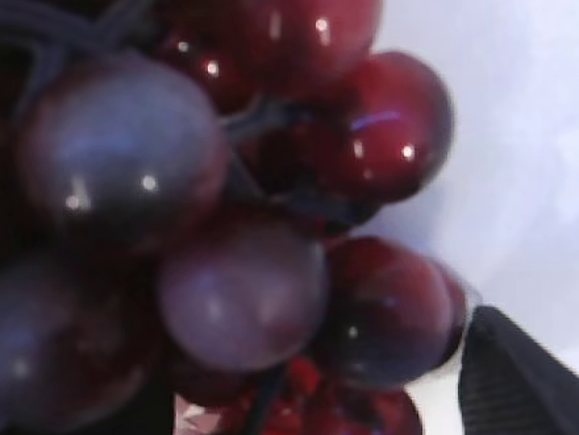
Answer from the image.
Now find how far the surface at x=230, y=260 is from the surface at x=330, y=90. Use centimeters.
Close to 2.6cm.

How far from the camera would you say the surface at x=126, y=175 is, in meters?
0.053m from the camera.

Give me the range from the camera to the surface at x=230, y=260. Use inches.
2.4in or so.

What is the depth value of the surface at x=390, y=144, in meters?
Close to 0.074m.

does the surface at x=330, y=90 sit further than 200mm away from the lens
No.

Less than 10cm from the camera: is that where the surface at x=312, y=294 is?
Yes.

